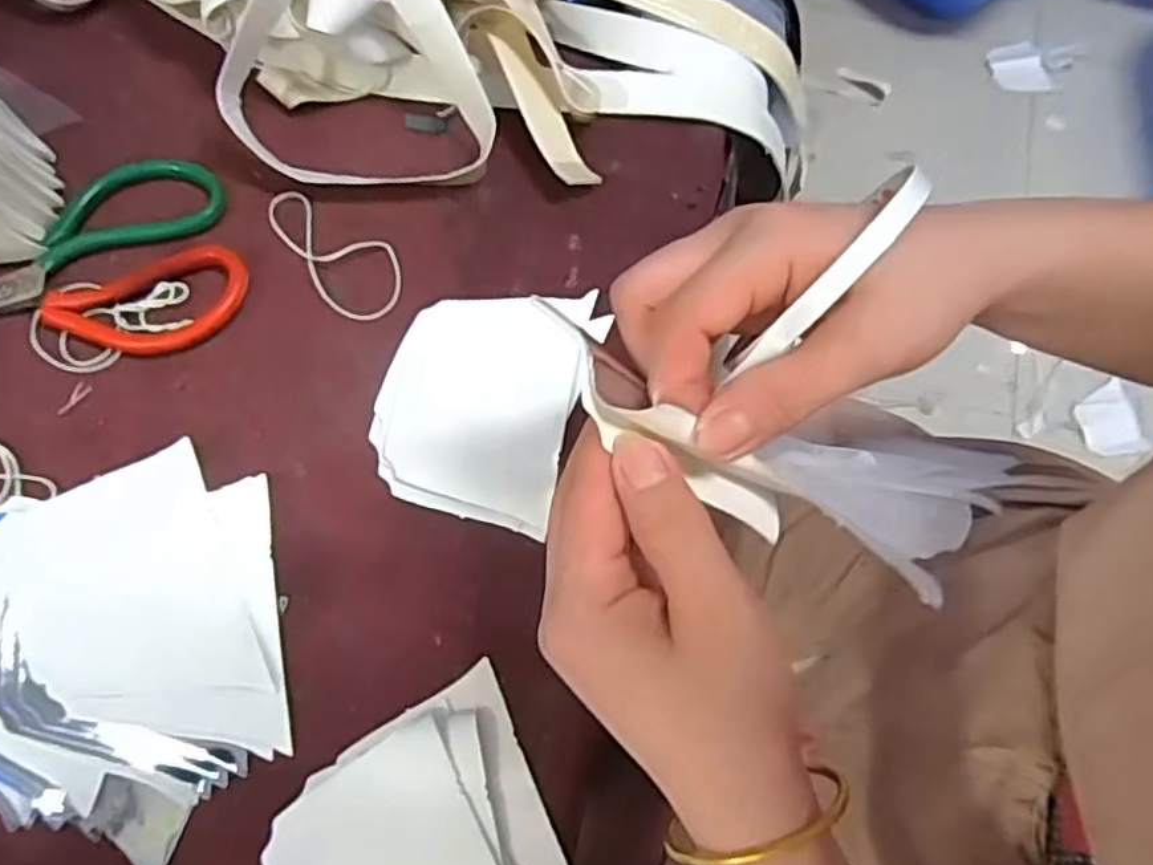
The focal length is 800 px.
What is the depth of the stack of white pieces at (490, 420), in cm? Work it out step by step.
Endpoints: (520, 297), (464, 520)
True span: about 11.8 cm
Apparent span = sqrt((520 - 464)^2 + (520 - 297)^2) = 230 px
Distance = focal length * true span / apparent span = 800 * 11.8 / 230 = 41.0 cm
